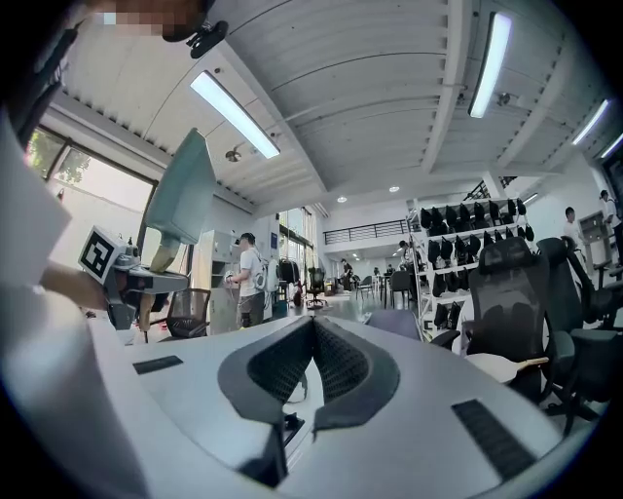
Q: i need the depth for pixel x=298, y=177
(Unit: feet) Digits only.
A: 8.8
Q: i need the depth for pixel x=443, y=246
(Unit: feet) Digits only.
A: 4.9
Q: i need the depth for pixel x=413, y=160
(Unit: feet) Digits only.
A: 7.0
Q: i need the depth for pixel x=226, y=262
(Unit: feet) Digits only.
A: 7.2
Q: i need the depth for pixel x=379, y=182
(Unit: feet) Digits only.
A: 8.3
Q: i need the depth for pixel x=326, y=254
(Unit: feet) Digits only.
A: 17.0
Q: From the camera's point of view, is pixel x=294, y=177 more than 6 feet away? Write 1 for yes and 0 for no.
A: 1
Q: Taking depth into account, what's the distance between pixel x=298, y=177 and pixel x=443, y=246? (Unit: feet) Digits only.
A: 8.5
